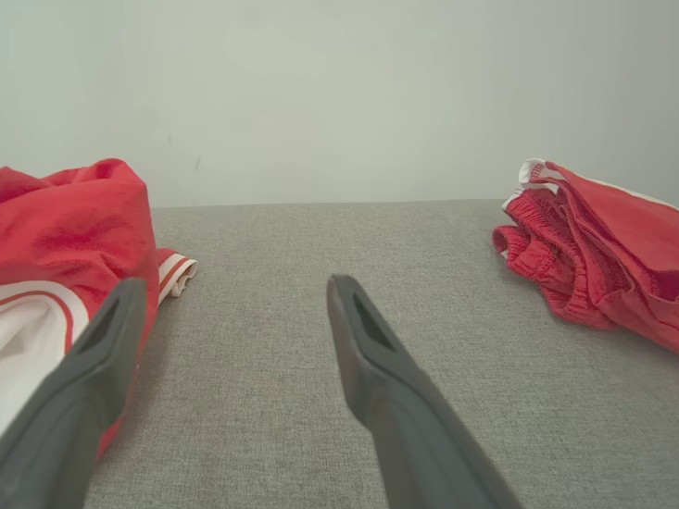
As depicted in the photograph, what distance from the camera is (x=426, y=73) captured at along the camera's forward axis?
0.577 m

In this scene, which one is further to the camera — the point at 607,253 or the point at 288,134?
the point at 288,134

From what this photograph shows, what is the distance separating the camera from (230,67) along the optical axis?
0.546 m

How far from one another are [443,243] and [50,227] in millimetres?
288

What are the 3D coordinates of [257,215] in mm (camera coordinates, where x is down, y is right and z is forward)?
(-39, -79, 432)

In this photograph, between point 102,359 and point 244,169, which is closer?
point 102,359

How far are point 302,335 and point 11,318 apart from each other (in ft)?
0.505

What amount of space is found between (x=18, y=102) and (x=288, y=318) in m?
0.515

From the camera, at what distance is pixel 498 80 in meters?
0.590

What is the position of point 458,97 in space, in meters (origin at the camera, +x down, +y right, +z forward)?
(-0.190, 0.141, 0.594)

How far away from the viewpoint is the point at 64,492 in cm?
5.7

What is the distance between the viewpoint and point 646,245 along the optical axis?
0.285 meters

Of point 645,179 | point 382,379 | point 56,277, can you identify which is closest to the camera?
point 382,379

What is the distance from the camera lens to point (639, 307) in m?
0.261

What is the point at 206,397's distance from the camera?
22.2 centimetres

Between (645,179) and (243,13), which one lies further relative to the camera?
(645,179)

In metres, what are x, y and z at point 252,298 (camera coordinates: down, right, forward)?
(0.029, -0.058, 0.297)

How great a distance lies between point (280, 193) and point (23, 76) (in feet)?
1.187

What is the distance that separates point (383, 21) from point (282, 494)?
1.713 ft

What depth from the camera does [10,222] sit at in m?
0.176

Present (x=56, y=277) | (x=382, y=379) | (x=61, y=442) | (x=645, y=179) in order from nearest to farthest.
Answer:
(x=61, y=442) < (x=382, y=379) < (x=56, y=277) < (x=645, y=179)

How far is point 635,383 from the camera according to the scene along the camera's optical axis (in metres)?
0.258

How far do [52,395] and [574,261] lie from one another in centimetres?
29.3
